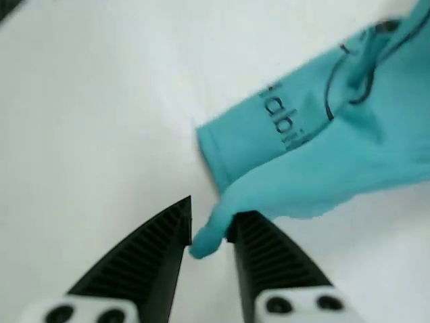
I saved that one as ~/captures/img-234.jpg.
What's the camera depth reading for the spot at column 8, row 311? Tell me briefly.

It's roughly 361 mm from the lens.

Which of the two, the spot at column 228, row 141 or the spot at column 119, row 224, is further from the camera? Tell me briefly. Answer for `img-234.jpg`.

That would be the spot at column 119, row 224.

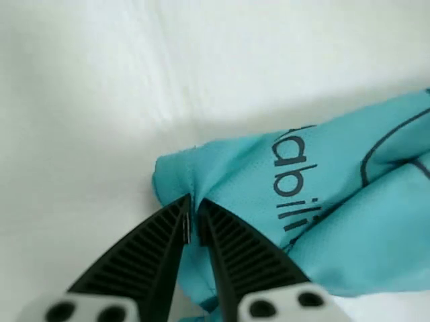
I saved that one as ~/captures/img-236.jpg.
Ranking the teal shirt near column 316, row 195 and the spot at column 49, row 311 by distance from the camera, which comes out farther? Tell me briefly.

The teal shirt near column 316, row 195 is further away.

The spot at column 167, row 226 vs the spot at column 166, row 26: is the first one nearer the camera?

Yep

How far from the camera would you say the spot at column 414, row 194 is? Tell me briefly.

I'd say 142 mm.

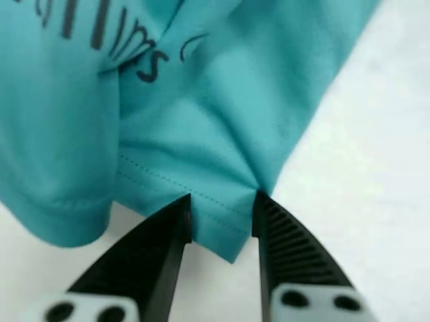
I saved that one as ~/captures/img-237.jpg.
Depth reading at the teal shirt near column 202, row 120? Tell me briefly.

I'd say 117 mm.

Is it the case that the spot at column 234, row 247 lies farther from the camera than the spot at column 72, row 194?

Yep

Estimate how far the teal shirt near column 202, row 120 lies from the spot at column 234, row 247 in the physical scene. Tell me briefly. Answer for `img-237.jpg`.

Roughly 62 mm.

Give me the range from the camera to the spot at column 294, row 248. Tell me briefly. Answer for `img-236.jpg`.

That's 155 mm.

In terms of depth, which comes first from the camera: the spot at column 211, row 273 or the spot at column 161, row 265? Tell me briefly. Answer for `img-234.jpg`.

It looks like the spot at column 161, row 265 is nearer.

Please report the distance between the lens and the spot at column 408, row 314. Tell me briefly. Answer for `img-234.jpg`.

It's 189 mm away.

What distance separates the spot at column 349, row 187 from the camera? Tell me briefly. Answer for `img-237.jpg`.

I'd say 125 mm.

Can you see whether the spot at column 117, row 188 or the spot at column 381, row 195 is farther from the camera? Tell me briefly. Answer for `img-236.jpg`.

The spot at column 117, row 188.

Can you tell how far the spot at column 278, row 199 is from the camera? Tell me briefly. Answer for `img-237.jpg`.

Estimated at 132 mm.

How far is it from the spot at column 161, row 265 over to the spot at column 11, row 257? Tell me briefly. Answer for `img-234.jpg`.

Somewhere around 377 mm.

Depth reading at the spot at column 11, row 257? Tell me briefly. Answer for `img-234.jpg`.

Close to 375 mm.

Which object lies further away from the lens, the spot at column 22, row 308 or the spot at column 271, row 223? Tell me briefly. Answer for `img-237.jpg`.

The spot at column 22, row 308, it's more distant.

